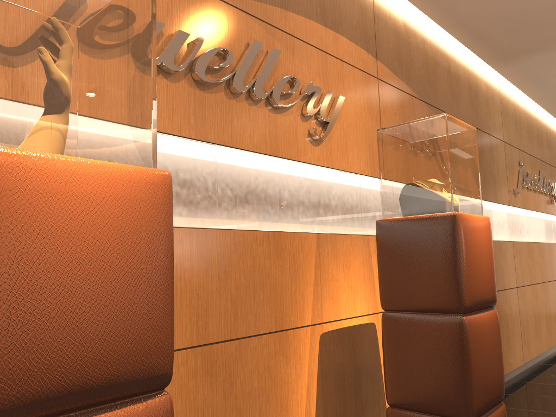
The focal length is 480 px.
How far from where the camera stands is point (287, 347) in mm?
2504

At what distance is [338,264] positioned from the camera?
291 centimetres

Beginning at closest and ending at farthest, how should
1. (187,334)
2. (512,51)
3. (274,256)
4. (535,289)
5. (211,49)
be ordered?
(187,334) < (211,49) < (274,256) < (512,51) < (535,289)

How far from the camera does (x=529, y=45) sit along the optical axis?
4681 mm

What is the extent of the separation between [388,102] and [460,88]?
1533 millimetres

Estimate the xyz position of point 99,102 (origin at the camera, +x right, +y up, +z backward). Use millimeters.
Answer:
(-379, 224, -1020)

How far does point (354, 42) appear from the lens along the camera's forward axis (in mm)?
3318

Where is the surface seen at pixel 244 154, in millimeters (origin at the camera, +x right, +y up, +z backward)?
(-171, 272, -2422)

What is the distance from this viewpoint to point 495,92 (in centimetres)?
552

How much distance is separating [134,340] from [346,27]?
2.83m

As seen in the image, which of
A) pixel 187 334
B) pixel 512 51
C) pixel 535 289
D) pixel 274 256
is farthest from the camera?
pixel 535 289

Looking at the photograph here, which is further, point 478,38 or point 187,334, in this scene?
point 478,38

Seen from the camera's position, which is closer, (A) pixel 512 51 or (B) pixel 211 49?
(B) pixel 211 49

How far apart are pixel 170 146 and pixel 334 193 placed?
121cm

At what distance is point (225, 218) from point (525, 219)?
16.0 ft

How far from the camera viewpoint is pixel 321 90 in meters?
2.90

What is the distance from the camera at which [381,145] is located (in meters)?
2.65

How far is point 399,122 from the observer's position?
12.1 ft

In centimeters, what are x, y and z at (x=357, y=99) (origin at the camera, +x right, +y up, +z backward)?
(54, 74, -327)

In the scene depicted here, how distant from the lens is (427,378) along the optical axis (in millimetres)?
2345

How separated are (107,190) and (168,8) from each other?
4.84 ft

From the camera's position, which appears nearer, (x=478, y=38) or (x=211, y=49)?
(x=211, y=49)

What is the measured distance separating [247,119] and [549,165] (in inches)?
243
